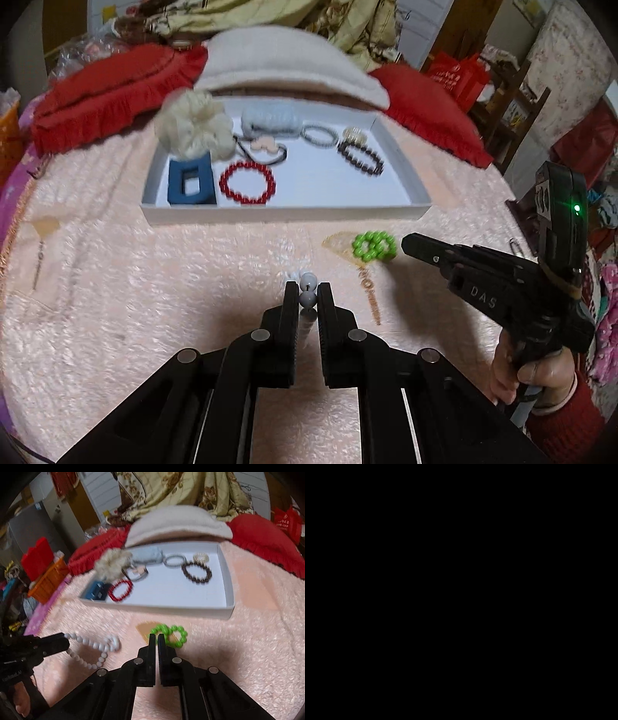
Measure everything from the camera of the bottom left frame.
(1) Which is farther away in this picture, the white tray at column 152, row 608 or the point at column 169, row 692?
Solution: The white tray at column 152, row 608
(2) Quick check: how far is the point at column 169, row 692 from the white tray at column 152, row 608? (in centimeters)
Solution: 12.8 centimeters
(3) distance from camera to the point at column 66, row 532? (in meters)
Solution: 1.112 meters
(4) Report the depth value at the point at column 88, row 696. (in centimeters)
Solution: 4.2 centimeters
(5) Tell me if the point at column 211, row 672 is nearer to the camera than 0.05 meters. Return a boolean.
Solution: False
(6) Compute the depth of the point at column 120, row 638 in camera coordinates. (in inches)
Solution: 7.6 inches
